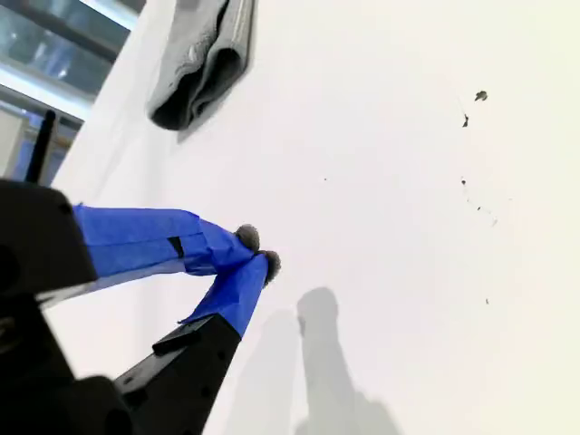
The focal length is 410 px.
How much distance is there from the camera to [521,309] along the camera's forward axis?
0.099 m

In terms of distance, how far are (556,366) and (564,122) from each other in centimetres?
6.0

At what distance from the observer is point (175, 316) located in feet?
0.745

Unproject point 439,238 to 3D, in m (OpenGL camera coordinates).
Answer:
(0.043, -0.006, -0.121)

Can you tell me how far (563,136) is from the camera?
10.3cm

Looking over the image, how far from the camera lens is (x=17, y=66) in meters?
2.226

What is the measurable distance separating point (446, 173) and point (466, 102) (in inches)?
0.92

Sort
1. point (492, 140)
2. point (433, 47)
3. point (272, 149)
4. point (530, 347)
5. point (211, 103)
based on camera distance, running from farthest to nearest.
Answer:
point (211, 103)
point (272, 149)
point (433, 47)
point (492, 140)
point (530, 347)

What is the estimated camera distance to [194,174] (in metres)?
0.277

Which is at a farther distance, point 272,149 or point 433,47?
point 272,149

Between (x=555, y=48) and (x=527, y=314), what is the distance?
0.237 ft

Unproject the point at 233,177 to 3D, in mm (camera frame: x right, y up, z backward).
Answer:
(-34, 23, -232)

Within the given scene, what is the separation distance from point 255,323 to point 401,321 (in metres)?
0.074

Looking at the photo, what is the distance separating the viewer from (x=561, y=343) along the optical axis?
0.298ft

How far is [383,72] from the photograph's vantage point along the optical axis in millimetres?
162

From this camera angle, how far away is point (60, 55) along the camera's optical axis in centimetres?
232.6

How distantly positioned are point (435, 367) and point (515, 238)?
0.040m

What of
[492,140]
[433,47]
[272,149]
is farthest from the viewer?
[272,149]

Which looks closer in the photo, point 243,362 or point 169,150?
point 243,362

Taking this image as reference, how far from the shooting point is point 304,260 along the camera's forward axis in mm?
164

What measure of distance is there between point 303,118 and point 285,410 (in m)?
0.126

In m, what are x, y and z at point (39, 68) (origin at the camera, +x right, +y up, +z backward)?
(-1.426, 0.835, -2.306)

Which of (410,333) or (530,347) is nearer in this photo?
(530,347)
